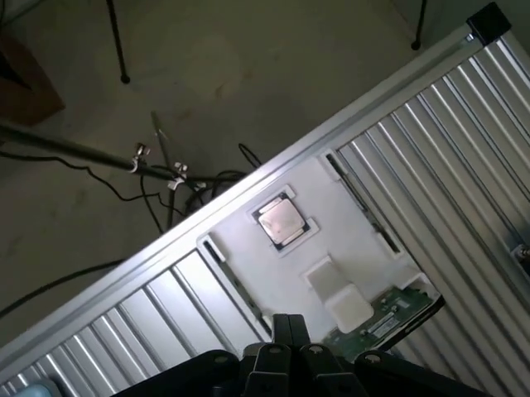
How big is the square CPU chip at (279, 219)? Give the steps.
Physical span ≈ 5.1 cm
Edge pixels: (268, 203), (294, 239)
Span in pixels = sqrt((294 - 268)^2 + (239 - 203)^2) = 44 px
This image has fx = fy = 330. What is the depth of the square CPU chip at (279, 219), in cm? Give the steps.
Distance = focal length * physical span / span in pixels = 330 * 5.1 / 44 = 38.2 cm
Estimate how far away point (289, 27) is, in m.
1.270
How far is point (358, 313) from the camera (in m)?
0.237
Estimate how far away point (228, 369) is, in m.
0.098
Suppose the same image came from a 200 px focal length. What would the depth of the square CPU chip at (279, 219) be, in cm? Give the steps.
Distance = focal length * physical span / span in pixels = 200 * 5.1 / 44 = 23.2 cm
